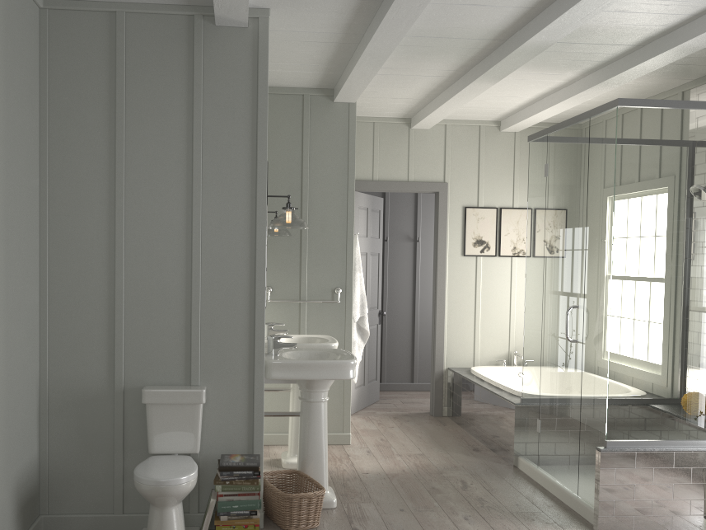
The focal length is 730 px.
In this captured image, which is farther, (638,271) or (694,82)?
(694,82)

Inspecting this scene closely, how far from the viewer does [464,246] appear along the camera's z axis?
6.92 metres

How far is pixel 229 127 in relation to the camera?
12.6 feet

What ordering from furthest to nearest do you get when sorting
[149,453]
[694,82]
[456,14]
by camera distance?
[694,82]
[456,14]
[149,453]

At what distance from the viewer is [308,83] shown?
551 centimetres

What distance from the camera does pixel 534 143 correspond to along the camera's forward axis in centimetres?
517

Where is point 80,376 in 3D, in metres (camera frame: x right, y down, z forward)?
(-1.44, 0.59, 3.74)

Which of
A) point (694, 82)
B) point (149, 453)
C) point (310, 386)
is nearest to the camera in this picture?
point (149, 453)

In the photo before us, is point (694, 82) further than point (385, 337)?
No

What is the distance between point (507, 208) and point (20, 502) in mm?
5010

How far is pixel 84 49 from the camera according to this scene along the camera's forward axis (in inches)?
147

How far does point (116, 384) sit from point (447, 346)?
3.82 metres

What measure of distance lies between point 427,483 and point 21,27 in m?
3.58

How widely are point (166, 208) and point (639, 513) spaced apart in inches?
121

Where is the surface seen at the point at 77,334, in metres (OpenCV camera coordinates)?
(-1.45, 0.36, 3.73)

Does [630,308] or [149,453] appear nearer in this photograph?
[149,453]

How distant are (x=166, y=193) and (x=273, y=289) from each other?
197cm

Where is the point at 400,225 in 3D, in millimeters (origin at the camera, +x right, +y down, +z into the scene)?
(527, -437, 8174)

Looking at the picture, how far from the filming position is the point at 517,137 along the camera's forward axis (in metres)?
6.99

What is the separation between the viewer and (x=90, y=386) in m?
3.74

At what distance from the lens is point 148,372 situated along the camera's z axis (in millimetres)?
3791

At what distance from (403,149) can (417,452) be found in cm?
280

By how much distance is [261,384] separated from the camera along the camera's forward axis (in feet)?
12.7
